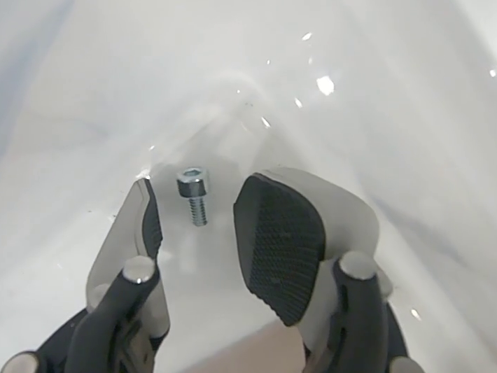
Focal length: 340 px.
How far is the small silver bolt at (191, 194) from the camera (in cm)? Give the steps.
Real size ≈ 2.0 cm
Opposite edges: (190, 168), (194, 224)
Size in the image = √((194 - 190)² + (224 - 168)²) = 56 px
Depth = focal length × real size / size in the image = 340 × 2.0 / 56 = 12.1 cm
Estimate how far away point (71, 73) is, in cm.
11.9
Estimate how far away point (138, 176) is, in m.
0.124
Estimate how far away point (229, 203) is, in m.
0.120
